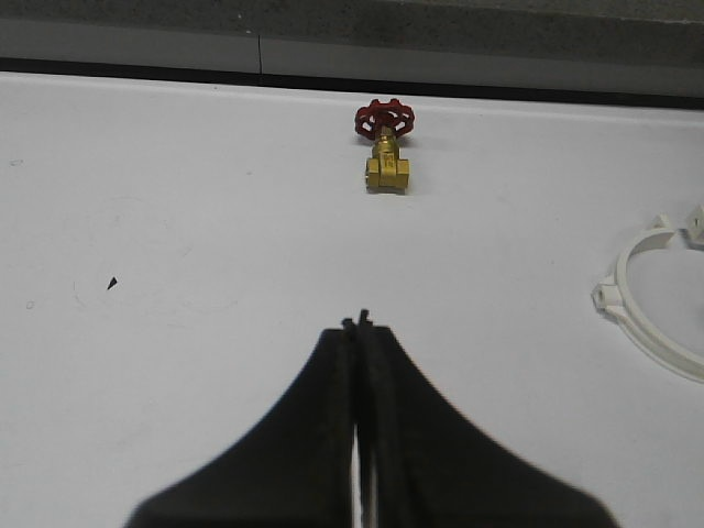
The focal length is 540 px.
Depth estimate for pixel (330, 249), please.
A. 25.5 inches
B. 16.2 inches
B
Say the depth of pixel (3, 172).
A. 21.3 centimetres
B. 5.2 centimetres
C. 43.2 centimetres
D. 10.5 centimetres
C
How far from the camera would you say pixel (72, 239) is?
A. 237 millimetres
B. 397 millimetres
B
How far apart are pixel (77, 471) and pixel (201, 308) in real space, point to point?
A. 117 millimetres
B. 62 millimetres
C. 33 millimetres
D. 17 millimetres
A
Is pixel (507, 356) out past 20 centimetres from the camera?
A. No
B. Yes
B
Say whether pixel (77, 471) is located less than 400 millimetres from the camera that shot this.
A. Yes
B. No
A
